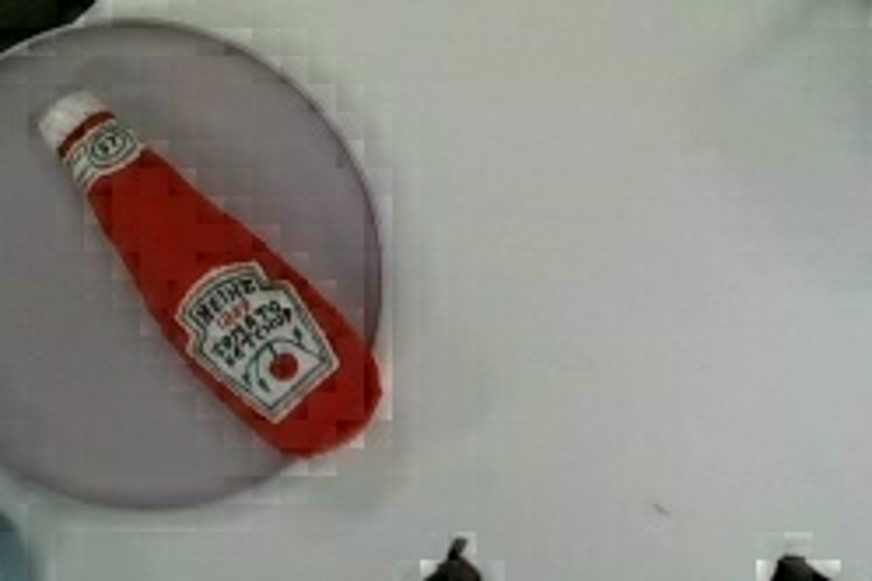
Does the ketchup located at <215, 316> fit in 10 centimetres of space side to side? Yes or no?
Yes.

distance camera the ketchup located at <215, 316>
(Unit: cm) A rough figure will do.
The camera is separated from the ketchup located at <215, 316> by 49 centimetres.

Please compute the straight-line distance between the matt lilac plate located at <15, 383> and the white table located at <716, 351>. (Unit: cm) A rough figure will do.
The vector from the matt lilac plate located at <15, 383> to the white table located at <716, 351> has a length of 36 centimetres.

